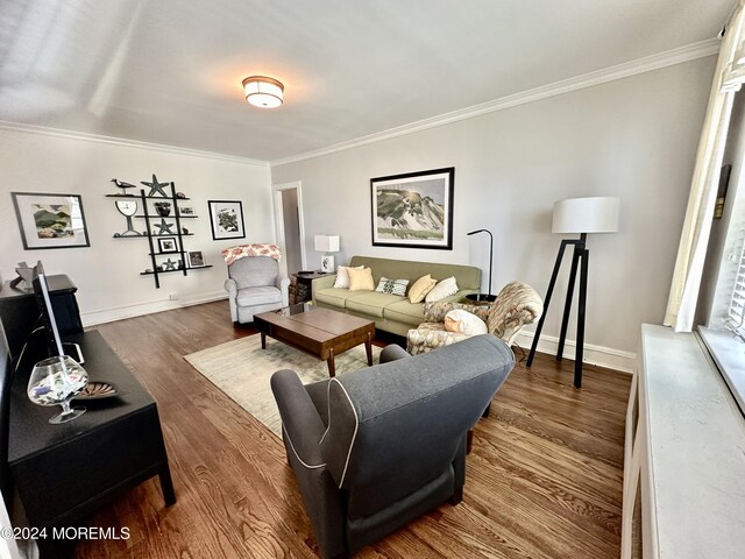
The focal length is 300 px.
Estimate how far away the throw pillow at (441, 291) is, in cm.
322.9
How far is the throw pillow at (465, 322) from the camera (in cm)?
224.8
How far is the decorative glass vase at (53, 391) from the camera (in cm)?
120.0
